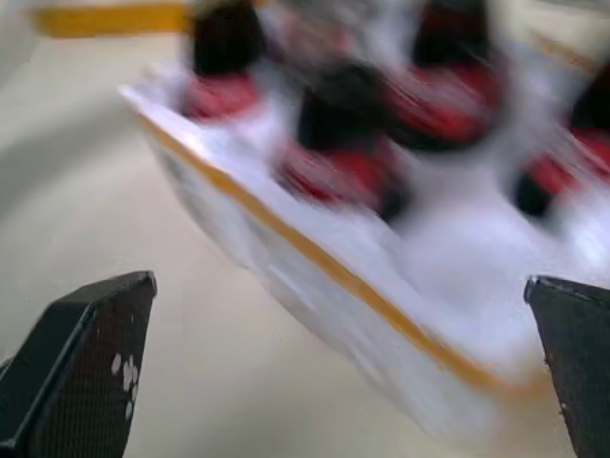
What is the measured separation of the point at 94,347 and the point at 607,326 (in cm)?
7.3

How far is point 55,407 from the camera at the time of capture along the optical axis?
59 millimetres

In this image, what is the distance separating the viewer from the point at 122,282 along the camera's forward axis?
89mm

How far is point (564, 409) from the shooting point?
0.09 m

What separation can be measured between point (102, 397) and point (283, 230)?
0.548 ft

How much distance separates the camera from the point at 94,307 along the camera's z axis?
0.238ft

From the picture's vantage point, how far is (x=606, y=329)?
81 mm

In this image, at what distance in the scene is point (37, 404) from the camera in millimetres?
57

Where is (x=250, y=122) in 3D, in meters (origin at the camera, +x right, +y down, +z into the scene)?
(-0.028, -0.054, 0.277)

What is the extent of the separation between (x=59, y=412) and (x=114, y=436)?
0.02 metres

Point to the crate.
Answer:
[378, 301]

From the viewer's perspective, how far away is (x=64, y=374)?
2.42 inches

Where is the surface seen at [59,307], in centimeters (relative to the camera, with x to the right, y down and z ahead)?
(-3.5, 1.1, 7.3)

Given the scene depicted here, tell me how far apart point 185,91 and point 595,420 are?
0.796 ft

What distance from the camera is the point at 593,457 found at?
0.08 m
